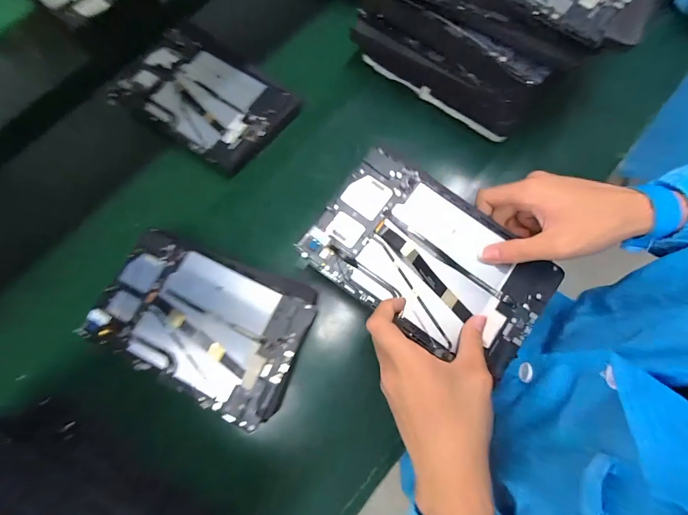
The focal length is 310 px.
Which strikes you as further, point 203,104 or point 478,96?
point 203,104

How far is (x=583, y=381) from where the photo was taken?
0.760ft

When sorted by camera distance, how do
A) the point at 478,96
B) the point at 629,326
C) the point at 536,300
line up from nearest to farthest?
the point at 629,326 < the point at 536,300 < the point at 478,96

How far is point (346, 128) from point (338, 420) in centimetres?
39.3

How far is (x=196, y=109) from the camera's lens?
448 mm

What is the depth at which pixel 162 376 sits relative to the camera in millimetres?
347

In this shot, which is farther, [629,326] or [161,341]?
[161,341]

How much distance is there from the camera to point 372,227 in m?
0.328

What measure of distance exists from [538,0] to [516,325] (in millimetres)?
340

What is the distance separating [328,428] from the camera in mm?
352

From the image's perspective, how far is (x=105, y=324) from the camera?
358 mm

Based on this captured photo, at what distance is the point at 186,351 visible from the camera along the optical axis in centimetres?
35.3

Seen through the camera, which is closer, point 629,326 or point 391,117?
point 629,326

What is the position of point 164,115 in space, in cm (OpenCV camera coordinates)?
(-25.9, -20.5, 44.3)

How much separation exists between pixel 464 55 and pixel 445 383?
0.362 meters

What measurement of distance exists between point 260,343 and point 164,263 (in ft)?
0.515

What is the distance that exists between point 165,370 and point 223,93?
1.270ft

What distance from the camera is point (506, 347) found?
1.002 ft

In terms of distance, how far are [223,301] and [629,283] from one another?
1.422 feet

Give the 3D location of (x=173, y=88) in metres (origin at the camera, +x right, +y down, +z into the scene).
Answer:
(-0.252, -0.250, 0.454)

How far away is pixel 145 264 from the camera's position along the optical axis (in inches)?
14.87

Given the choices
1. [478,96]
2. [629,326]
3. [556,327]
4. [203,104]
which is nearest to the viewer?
[629,326]

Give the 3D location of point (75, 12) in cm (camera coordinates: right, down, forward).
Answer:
(-44.6, -40.7, 51.0)
